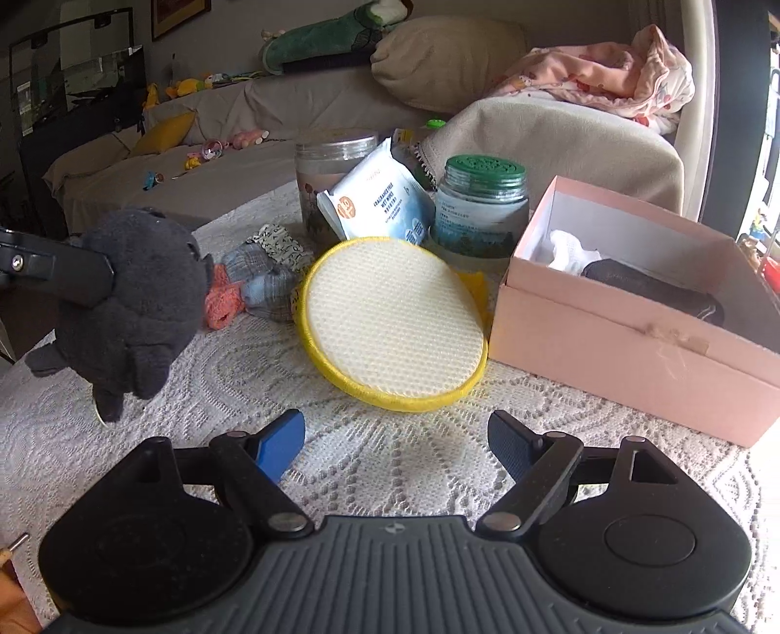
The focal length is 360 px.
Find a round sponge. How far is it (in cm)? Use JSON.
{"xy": [388, 322], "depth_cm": 19.0}
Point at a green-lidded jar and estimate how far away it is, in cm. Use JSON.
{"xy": [483, 194], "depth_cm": 24.8}
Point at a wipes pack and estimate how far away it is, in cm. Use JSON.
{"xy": [378, 199], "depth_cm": 24.7}
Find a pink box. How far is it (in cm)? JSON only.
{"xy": [589, 335], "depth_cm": 16.7}
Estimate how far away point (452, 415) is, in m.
0.18
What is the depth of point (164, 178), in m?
0.97
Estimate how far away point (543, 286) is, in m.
0.17
